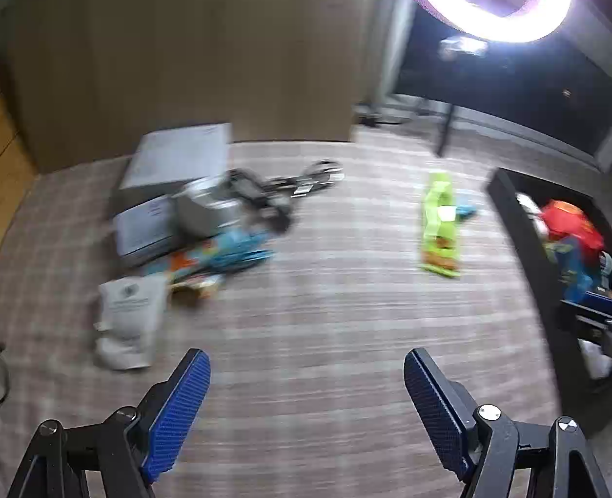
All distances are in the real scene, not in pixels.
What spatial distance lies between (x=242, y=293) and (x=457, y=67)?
49.4 cm

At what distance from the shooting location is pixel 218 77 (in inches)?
12.85

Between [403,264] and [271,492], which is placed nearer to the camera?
[271,492]

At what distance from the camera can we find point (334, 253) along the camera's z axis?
12.79 inches

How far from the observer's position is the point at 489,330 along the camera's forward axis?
28.5cm

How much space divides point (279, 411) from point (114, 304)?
187 mm

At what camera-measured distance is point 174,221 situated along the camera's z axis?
0.293 metres

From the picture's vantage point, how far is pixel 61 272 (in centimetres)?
27.5

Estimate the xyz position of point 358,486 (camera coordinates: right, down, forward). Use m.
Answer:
(0.044, 0.195, 0.190)

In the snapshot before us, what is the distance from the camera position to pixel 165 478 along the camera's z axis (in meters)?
0.176

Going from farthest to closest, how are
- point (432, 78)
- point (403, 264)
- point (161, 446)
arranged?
point (432, 78) > point (403, 264) > point (161, 446)

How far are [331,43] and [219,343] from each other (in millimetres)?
369

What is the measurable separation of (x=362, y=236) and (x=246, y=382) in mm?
203

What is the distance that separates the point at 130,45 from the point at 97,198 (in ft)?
0.698

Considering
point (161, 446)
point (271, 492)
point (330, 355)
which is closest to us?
point (161, 446)

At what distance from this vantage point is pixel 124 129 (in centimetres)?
34.9

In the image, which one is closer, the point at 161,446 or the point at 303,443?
the point at 161,446

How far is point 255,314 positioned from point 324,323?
6.5cm

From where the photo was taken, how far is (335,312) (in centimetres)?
28.5

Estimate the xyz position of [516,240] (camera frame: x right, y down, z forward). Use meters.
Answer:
(0.297, -0.017, 0.349)

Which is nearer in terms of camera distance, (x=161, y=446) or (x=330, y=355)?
(x=161, y=446)

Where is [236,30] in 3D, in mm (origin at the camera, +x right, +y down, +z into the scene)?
(-84, -268, 289)

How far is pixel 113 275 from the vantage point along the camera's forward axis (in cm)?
28.2
